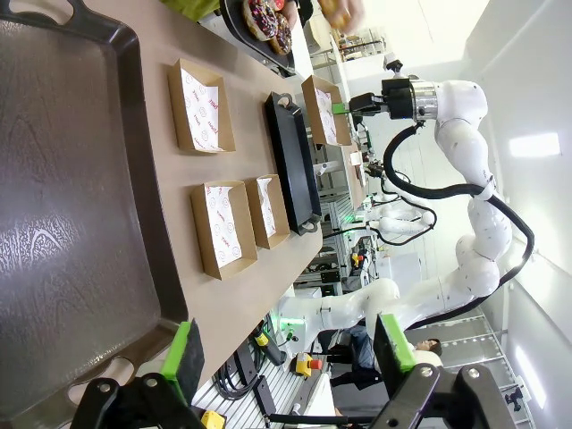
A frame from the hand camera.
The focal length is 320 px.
From the lens, the spot at pixel 90,72 is about 29.0 centimetres away.
Of the two, the spot at pixel 226,139 and the spot at pixel 133,286, the farther is the spot at pixel 226,139.
Of the pair the spot at pixel 197,407 and the spot at pixel 503,165, the one farther out is the spot at pixel 503,165.
The camera is separated from the spot at pixel 315,116 by 59.9 centimetres.
From the lens, the spot at pixel 530,119 is about 242.1 centimetres away.
